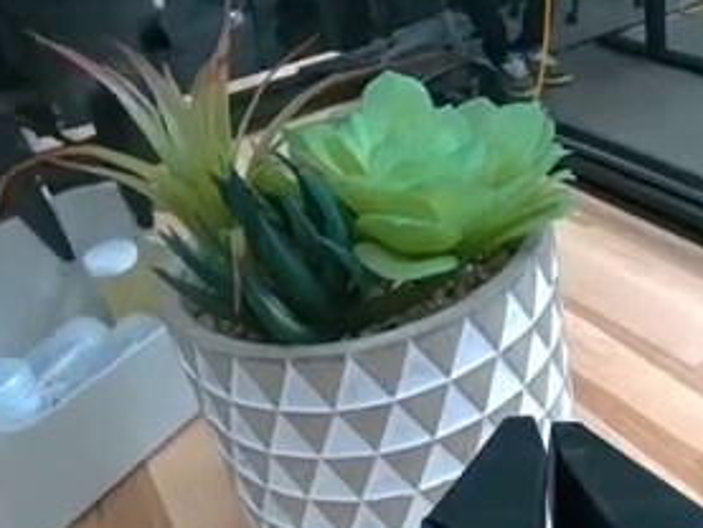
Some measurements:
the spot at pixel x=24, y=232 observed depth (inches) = 19.3
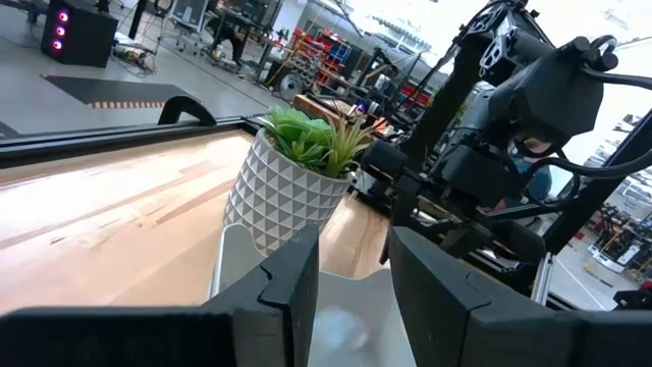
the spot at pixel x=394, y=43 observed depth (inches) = 171.3
